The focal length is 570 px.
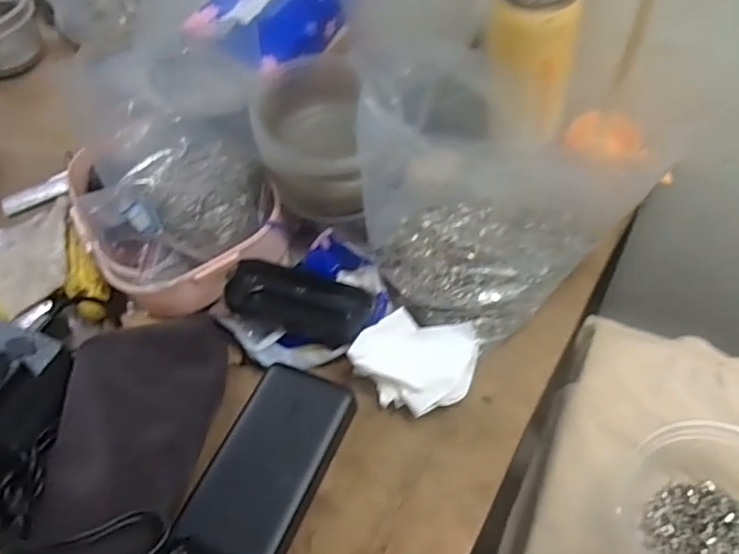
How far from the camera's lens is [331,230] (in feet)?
1.541

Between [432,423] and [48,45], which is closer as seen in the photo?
[432,423]

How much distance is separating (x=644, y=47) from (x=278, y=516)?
1.541ft

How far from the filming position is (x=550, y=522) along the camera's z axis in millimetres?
406

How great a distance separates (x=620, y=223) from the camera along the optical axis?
1.622 feet

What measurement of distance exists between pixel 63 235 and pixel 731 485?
586 millimetres

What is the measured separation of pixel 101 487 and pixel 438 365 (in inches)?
9.00

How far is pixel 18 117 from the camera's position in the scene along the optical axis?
29.03 inches

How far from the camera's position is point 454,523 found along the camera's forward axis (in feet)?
1.258

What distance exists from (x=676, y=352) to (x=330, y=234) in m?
0.308

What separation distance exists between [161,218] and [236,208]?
0.188 ft

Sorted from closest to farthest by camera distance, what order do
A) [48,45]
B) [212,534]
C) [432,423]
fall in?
1. [212,534]
2. [432,423]
3. [48,45]

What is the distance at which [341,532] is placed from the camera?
15.45 inches

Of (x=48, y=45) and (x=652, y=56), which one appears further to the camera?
(x=48, y=45)

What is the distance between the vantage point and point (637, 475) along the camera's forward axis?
1.342ft

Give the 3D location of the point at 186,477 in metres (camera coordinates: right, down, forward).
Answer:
(-0.123, 0.137, 0.409)

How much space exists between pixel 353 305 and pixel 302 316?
41 mm

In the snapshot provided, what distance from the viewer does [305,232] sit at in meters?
0.537

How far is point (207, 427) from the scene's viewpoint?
43.7cm

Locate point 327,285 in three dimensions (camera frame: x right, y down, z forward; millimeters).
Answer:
(-32, 7, 479)

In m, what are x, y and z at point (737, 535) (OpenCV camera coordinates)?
(0.255, 0.179, 0.376)

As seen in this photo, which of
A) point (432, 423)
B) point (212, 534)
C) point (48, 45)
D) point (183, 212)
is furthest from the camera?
point (48, 45)

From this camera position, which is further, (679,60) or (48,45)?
(48,45)
